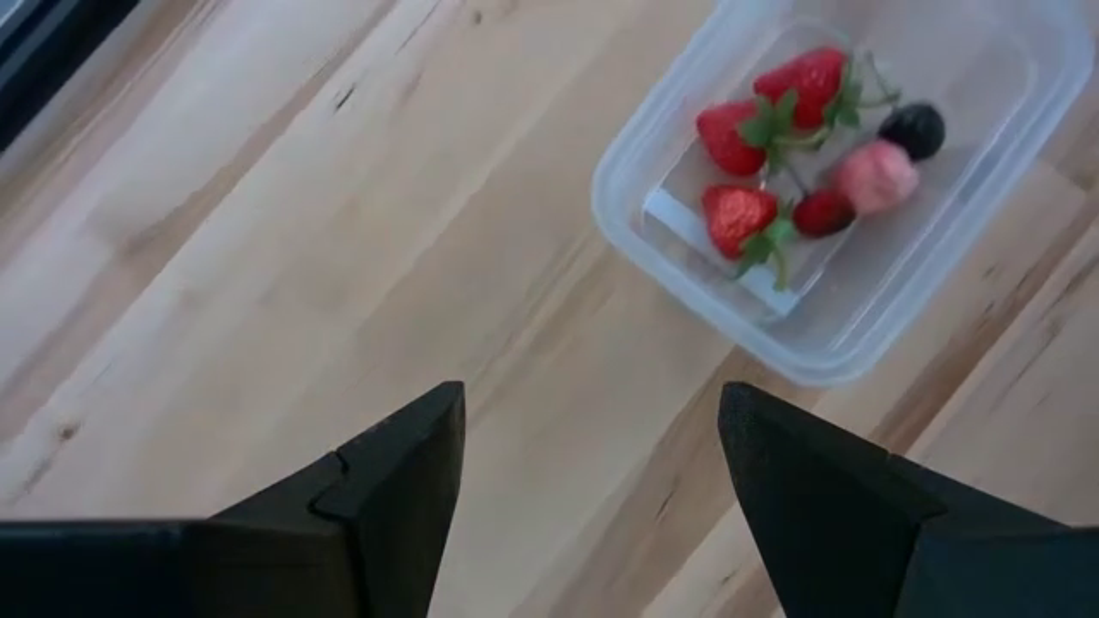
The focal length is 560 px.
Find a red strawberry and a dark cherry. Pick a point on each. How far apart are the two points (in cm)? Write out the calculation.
Red strawberry: pixel (742, 160), depth ≈ 23.6 cm
Dark cherry: pixel (914, 127), depth ≈ 23.4 cm
Gap across the image ≈ 7.4 cm
Depth gap = 23.6 - 23.4 = 0.2 cm
Distance = √(gap across the image² + depth gap²) = √(7.4² + 0.2²) = 7.4 cm
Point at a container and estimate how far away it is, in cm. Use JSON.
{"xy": [986, 57], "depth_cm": 24.4}
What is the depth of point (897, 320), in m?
0.198
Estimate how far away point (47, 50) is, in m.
0.249
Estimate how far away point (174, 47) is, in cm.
26.0
